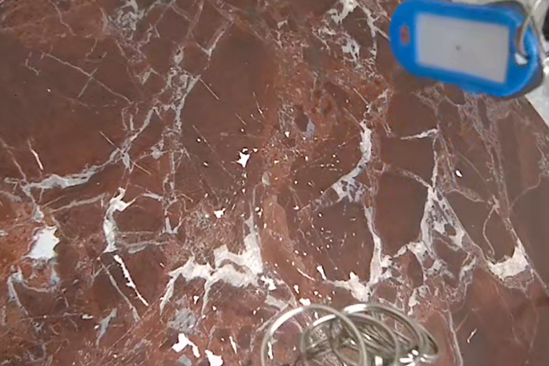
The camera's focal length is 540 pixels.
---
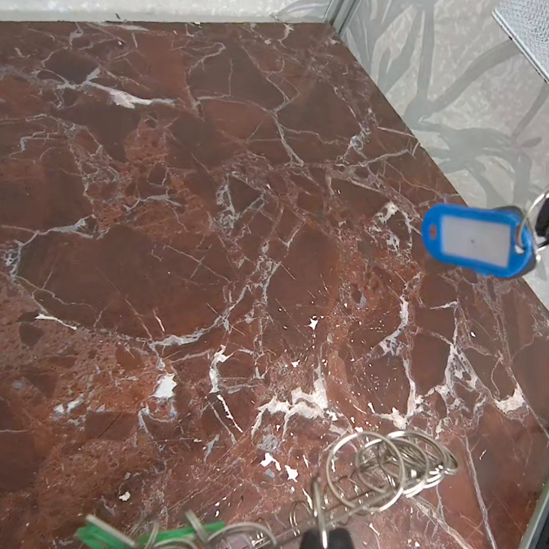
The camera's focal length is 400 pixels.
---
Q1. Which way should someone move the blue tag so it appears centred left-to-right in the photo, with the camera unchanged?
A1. left

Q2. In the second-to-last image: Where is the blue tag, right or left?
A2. right

